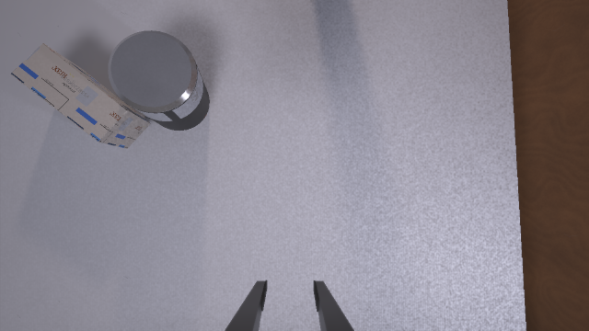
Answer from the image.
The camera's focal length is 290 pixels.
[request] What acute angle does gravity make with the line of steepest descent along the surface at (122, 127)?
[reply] 0 deg
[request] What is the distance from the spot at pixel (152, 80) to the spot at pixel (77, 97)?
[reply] 9 centimeters
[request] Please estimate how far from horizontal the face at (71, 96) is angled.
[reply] 0 deg
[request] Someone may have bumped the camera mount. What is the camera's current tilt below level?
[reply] 79 deg
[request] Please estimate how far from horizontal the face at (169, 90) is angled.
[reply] 0 deg
